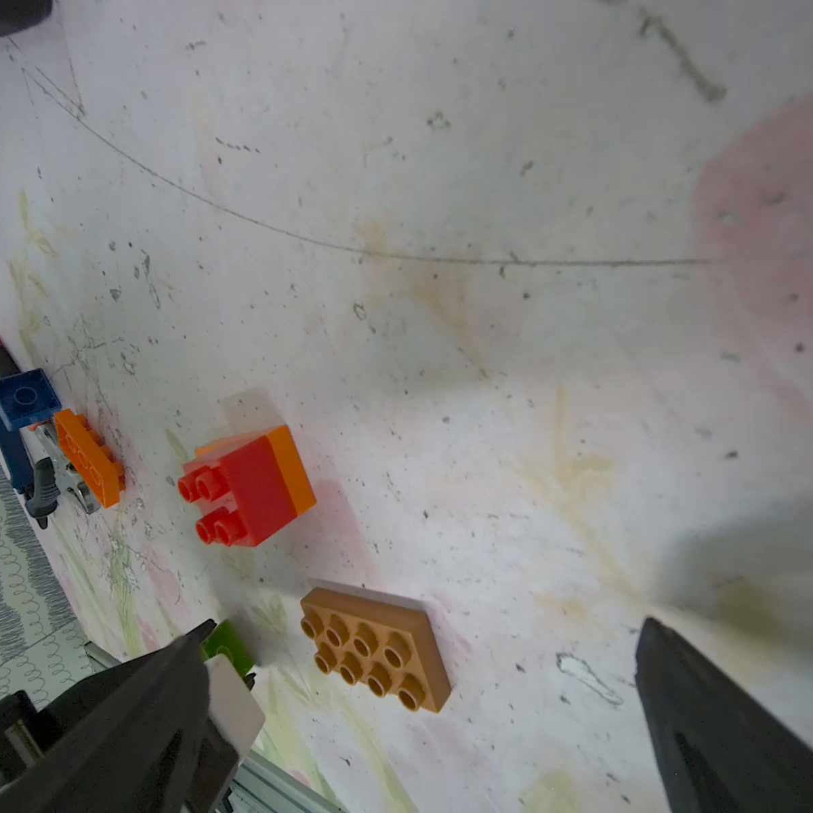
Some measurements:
Query: What lateral offset separates the long brown studded plastic brick at (372, 639) from the gripper's fingertips? (Unit: m) No need to be exact.
Result: 0.02 m to the left
Query: How far is the long brown studded plastic brick at (372, 639) in front of your fingers, counting only the gripper's forward direction? (Unit: m) No need to be exact.
Result: 0.05 m
